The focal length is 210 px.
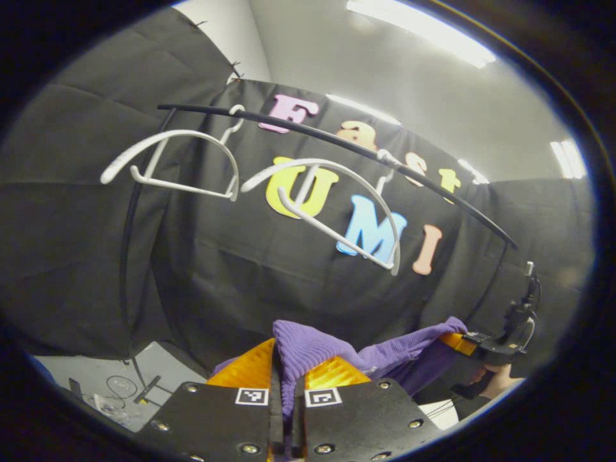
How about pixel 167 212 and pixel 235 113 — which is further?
pixel 167 212

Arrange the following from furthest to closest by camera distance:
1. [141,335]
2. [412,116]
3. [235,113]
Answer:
[412,116] > [141,335] > [235,113]

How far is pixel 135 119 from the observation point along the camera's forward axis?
0.491 metres

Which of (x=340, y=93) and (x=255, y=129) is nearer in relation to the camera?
(x=255, y=129)

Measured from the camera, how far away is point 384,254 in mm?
994

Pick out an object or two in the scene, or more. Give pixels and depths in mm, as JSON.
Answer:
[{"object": "grey floor", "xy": [153, 365], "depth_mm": 651}, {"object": "purple shirt", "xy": [321, 350], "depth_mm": 112}, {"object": "black rail", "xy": [333, 138], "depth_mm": 312}]

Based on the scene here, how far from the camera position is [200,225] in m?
0.877

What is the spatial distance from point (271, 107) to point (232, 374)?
132.3 cm

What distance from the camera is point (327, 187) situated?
99.9 cm

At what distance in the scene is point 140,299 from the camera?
29.35 inches

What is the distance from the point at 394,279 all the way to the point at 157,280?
4.182ft

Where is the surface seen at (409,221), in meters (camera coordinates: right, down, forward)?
(0.579, -0.065, 1.056)

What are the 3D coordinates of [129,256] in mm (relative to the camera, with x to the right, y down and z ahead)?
(-829, 133, 682)

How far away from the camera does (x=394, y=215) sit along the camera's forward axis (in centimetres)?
104.0

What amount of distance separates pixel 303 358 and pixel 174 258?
1.000m

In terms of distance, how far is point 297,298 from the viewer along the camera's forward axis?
0.893m

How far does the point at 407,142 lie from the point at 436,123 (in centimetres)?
173.7

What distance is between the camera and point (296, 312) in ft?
2.908
